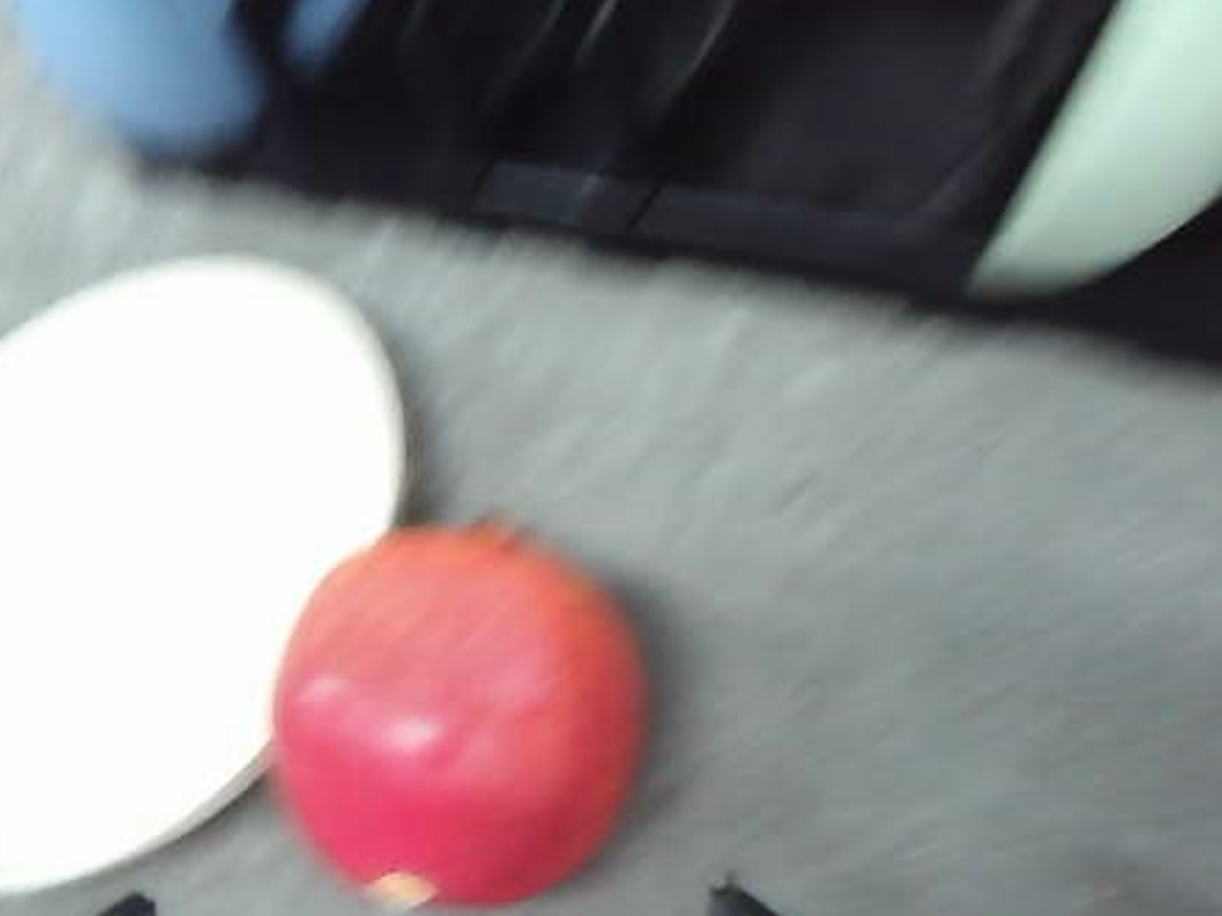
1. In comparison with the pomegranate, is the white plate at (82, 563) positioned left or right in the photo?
left
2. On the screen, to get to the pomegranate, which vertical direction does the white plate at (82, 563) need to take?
down
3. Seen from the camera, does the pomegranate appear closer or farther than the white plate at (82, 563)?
closer
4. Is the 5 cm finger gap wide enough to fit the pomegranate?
no
